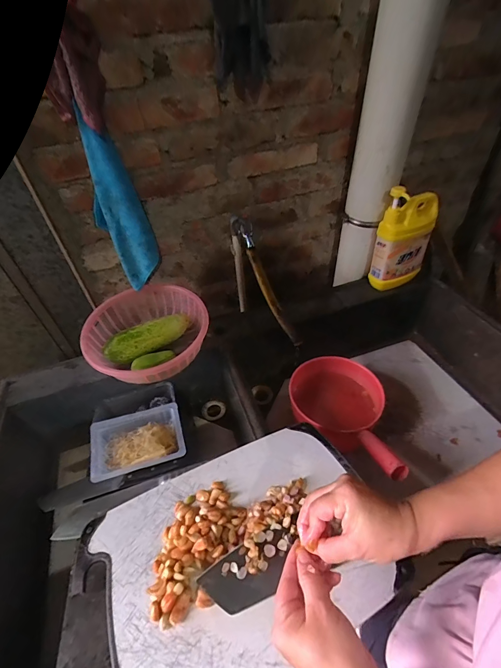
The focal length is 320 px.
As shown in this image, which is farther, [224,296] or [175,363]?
[224,296]

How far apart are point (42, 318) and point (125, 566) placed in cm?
80.5

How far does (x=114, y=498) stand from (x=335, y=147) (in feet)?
2.876

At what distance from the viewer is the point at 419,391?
816 millimetres

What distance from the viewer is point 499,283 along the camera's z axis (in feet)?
3.604

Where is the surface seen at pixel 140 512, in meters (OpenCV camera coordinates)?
(-0.172, 0.278, 0.501)

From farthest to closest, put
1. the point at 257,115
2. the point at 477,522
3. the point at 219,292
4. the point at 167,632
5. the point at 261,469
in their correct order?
the point at 219,292
the point at 257,115
the point at 261,469
the point at 167,632
the point at 477,522

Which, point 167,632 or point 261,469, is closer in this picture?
point 167,632

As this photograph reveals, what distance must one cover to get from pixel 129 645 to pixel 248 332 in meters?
0.582

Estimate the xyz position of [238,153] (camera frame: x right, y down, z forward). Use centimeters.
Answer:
(-2.6, -38.6, 68.9)

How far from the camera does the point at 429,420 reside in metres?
0.754

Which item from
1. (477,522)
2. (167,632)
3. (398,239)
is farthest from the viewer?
(398,239)

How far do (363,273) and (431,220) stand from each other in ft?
0.636

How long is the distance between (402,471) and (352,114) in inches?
29.50

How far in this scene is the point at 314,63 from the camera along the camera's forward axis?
634 millimetres

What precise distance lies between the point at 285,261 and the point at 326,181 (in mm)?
229

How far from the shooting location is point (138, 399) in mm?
746

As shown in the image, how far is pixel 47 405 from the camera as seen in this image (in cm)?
67.4

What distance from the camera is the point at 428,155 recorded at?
91.5 cm

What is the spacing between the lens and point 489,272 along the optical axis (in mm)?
1080

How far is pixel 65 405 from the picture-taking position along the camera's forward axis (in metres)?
0.687

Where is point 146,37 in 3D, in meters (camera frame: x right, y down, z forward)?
(-0.169, -0.482, 0.523)

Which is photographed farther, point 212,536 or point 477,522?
point 212,536
